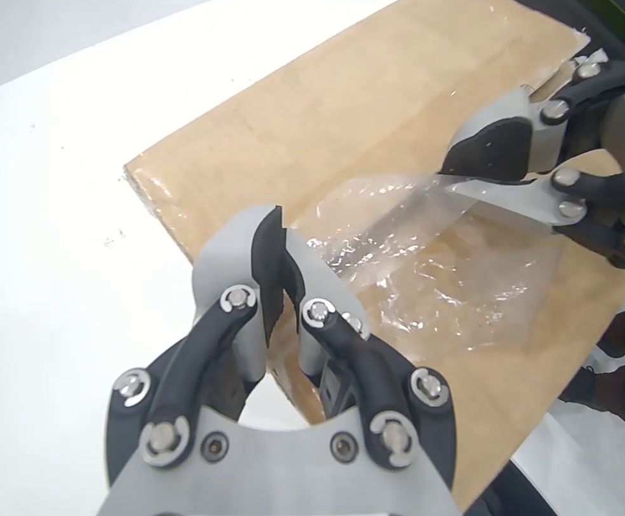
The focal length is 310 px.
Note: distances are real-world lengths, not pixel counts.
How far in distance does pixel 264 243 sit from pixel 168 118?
337mm

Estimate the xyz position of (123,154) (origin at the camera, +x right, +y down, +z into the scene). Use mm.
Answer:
(-222, -121, 329)

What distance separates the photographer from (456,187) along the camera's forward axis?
150 millimetres

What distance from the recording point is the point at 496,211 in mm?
142

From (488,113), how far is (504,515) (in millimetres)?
784

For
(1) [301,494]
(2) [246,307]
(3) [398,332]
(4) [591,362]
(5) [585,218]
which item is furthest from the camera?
(4) [591,362]

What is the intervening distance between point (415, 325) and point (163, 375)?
0.121m

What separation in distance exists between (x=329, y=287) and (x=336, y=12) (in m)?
0.488

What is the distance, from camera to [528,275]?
0.570ft

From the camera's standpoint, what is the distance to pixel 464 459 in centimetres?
14.8

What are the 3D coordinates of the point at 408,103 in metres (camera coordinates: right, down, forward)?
(0.062, -0.098, 0.191)

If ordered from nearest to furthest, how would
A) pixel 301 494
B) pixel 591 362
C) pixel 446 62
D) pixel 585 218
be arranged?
1. pixel 301 494
2. pixel 585 218
3. pixel 446 62
4. pixel 591 362

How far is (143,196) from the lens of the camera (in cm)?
16.0

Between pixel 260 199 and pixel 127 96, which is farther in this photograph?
pixel 127 96

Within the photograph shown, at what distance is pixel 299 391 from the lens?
0.141 meters

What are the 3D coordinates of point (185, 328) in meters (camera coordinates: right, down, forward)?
(-0.126, 0.071, 0.298)

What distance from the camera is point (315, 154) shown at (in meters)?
0.176

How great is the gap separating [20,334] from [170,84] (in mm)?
332

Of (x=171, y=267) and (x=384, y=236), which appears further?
(x=171, y=267)

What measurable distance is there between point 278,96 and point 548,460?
0.778m

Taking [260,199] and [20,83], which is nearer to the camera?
[260,199]

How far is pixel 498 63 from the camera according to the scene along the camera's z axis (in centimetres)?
20.5

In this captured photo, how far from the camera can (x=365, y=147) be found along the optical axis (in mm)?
181
